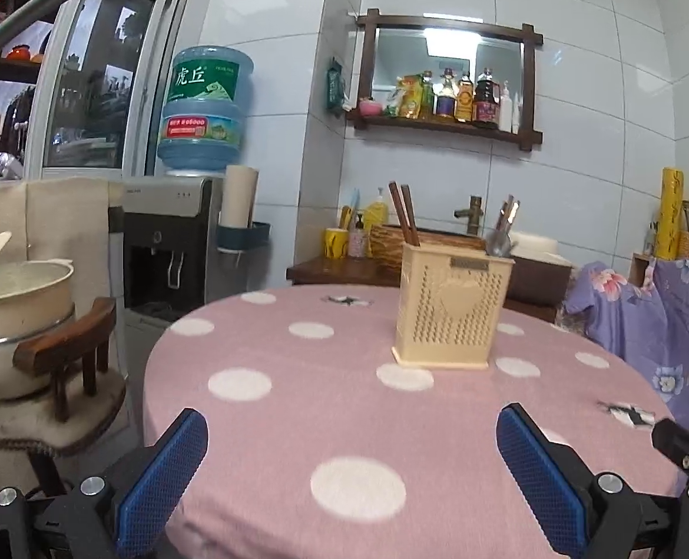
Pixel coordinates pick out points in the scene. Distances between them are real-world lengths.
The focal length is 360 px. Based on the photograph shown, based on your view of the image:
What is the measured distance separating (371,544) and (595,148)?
1561 mm

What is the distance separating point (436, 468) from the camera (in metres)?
0.262

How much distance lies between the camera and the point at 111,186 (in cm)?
91.8

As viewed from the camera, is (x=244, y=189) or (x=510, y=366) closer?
(x=510, y=366)

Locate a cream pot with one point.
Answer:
(3, 294)

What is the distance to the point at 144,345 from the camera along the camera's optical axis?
39.43 inches

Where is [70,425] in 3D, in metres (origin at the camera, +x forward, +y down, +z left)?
(0.387, 0.205, 0.407)

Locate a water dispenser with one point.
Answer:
(174, 240)

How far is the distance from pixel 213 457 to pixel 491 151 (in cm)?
139.6

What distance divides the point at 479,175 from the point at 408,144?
1.008 ft

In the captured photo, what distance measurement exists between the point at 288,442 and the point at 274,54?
46.96 inches

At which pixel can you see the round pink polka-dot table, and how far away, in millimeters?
(351, 429), 312 millimeters

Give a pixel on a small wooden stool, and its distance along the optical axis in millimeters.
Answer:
[68, 358], 373 millimeters

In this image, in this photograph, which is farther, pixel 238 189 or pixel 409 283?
pixel 238 189

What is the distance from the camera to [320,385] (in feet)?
1.278

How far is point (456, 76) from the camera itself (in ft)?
3.978

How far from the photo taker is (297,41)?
39.68 inches

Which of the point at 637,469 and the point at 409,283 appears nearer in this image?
the point at 637,469

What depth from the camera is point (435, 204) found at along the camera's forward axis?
1.379 m

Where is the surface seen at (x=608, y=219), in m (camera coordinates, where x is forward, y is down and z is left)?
(1.178, -0.267, -1.073)

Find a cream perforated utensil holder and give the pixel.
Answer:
[451, 312]

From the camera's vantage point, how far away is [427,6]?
1217mm
